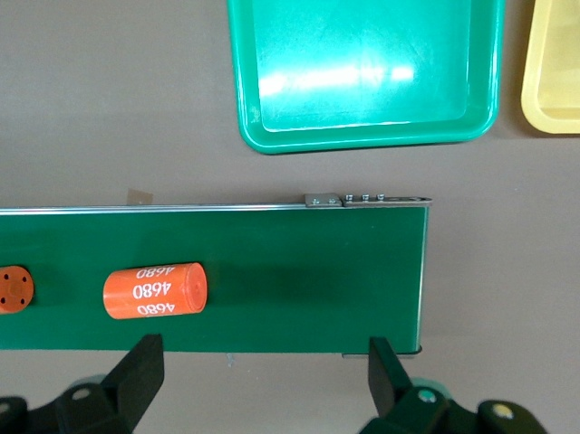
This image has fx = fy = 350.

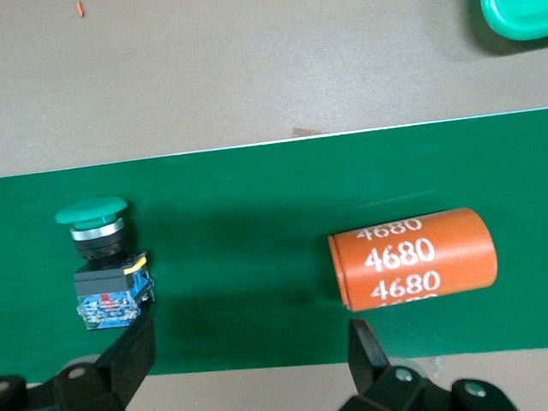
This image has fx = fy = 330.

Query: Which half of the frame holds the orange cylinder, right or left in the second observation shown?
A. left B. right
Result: B
